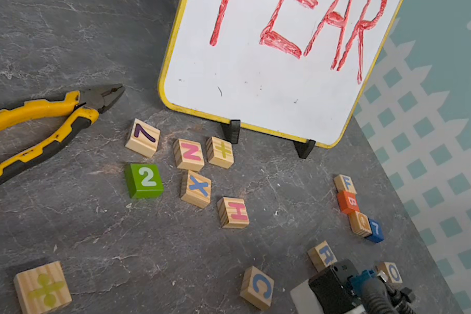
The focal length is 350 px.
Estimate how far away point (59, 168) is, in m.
0.31
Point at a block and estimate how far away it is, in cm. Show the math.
Position in the image: (42, 293)
Edge pixels: (34, 268), (49, 311)
Size in the image = √((49 - 34)² + (311 - 268)²) = 46 px
Physical size ≈ 3.0 cm
Depth = focal length × physical size / size in the image = 350 × 3.0 / 46 = 22.8 cm
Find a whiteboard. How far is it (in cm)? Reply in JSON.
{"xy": [243, 68], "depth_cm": 42.0}
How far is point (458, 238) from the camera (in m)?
0.65
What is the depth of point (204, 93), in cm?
40.6
